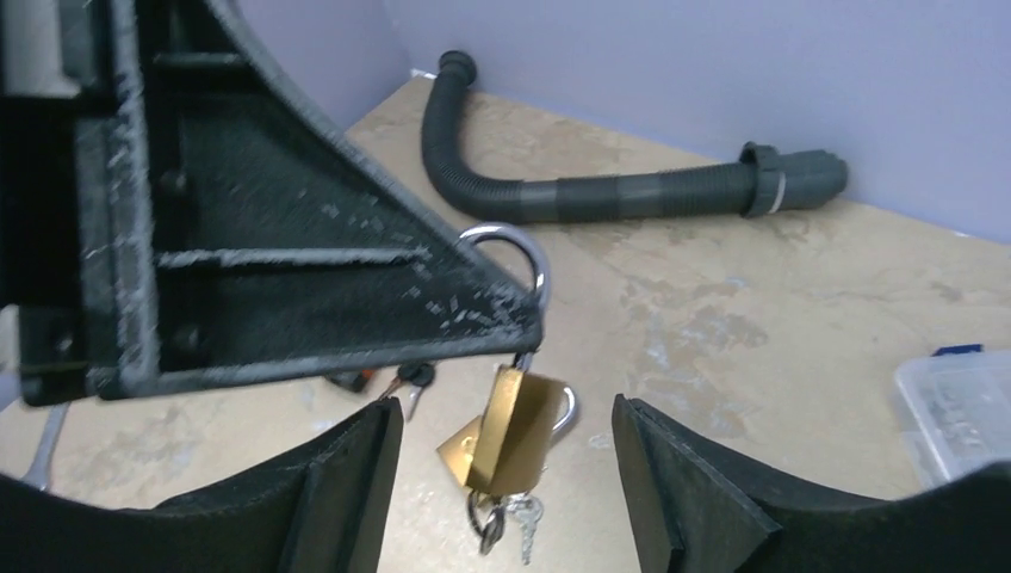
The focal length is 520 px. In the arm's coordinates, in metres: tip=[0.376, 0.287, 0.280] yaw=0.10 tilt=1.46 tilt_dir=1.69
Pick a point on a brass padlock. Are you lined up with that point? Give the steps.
Brass padlock: at (515, 420)
Going straight down, the gripper lands at: (506, 420)
Offset right in the image ≈ 0.005 m
Offset up in the image ≈ -0.010 m
Image right, in the arm's axes = (cos(yaw), sin(yaw)) = (cos(0.10), sin(0.10)) = (0.995, 0.100)
Image up, in the arm's axes = (-sin(yaw), cos(yaw)) = (-0.100, 0.995)
Move = offset right * image right + offset up * image up = 0.005 * (0.995, 0.100) + (-0.010) * (-0.100, 0.995) = (0.006, -0.009) m
New position = tip + move = (0.376, 0.287) + (0.006, -0.009) = (0.382, 0.278) m
Distance to move = sqrt(0.006^2 + (-0.009)^2) = 0.011 m
Lined up (within 0.02 m)? 0.011 < 0.02, so yes
